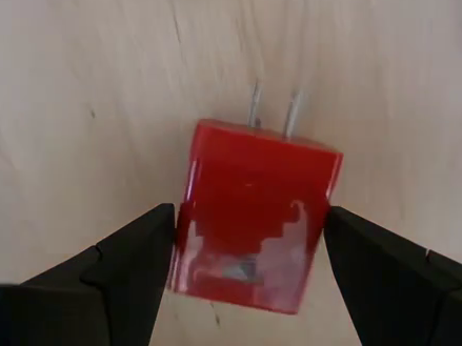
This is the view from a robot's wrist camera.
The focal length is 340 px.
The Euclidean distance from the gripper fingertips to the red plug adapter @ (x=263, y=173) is 19 mm.
